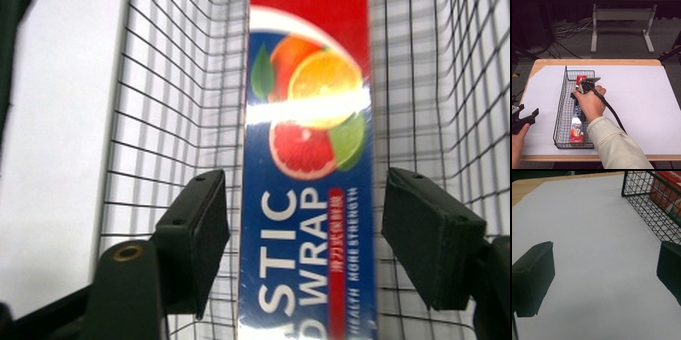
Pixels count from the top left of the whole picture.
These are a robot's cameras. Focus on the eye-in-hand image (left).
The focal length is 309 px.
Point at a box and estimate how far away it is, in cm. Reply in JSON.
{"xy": [306, 213], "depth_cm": 11.2}
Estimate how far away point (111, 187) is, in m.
0.224
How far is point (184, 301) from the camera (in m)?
0.073
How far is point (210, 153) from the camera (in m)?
0.199
